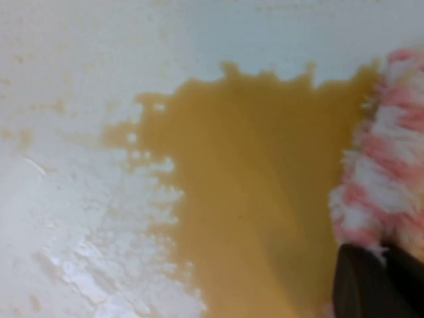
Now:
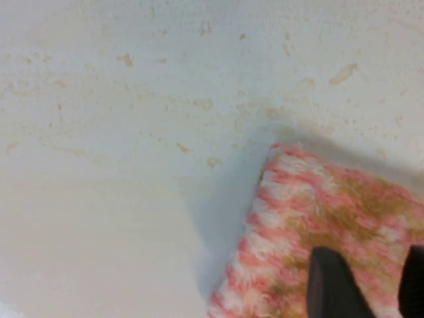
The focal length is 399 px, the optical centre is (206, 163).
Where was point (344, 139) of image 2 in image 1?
out of view
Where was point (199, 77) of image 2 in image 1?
out of view
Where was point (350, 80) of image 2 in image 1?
out of view
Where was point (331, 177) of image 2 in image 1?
out of view
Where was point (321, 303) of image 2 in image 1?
on the gripper
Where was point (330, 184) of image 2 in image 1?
out of view
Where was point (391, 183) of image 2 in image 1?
out of view
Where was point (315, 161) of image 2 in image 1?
out of view
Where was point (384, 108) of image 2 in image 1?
out of view
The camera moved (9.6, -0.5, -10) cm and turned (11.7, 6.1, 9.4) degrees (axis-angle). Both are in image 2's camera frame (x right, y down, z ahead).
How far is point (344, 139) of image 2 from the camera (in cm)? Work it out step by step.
Match in image 1: out of view, so can't triangulate
Estimated depth ≈ 23.6 cm
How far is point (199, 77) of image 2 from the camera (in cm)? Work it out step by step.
Match in image 1: out of view, so can't triangulate
Estimated depth ≈ 25.8 cm
